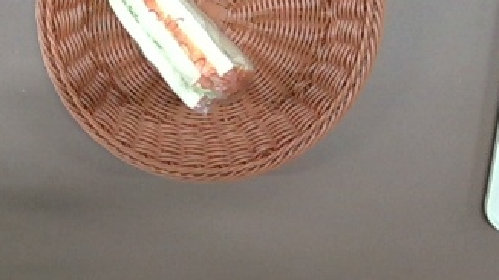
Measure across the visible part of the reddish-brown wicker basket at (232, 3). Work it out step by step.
Physical span ≈ 28.9 cm
Edge pixels: (37, 3), (383, 3)
Apparent span = 383 - 37 = 346 px
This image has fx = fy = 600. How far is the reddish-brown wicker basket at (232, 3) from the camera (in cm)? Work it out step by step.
Depth = focal length × physical span / apparent span = 600 × 28.9 / 346 = 50.1 cm
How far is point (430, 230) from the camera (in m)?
0.63
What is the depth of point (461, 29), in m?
0.56
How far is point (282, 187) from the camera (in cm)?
61.3
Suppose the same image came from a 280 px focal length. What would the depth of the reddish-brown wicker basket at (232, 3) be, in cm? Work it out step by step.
Depth = focal length × physical span / apparent span = 280 × 28.9 / 346 = 23.4 cm
